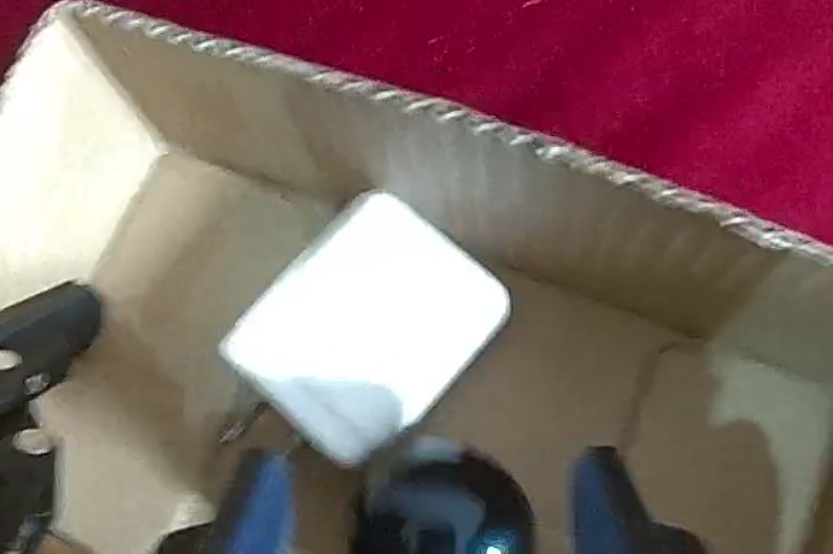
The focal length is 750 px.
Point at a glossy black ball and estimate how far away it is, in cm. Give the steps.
Pixel: (444, 529)
Opposite edges: (355, 526), (535, 547)
Size in pixels = sqrt((535 - 355)**2 + (547 - 526)**2) = 181 px
Physical size ~ 3.3 cm
Distance = focal length * physical size / size in pixels = 750 * 3.3 / 181 = 13.7 cm
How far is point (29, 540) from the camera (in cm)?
10.7
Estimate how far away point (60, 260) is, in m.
0.175
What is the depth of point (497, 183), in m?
0.138
